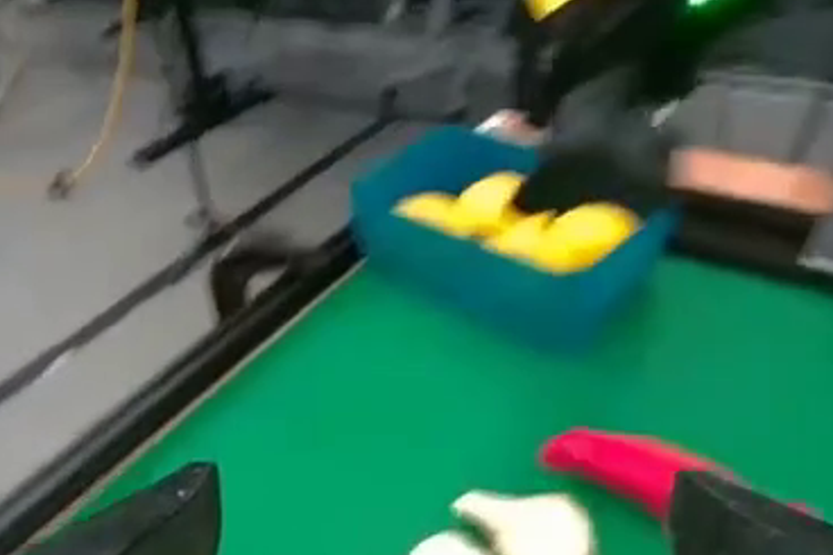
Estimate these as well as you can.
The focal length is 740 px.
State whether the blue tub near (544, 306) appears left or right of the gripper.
right

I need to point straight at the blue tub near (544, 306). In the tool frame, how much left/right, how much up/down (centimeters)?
right: 8.8 centimeters, then down: 5.5 centimeters

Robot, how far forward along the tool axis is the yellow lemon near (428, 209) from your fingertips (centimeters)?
39.9 centimeters

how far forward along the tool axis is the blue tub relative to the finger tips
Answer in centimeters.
33.0 centimeters

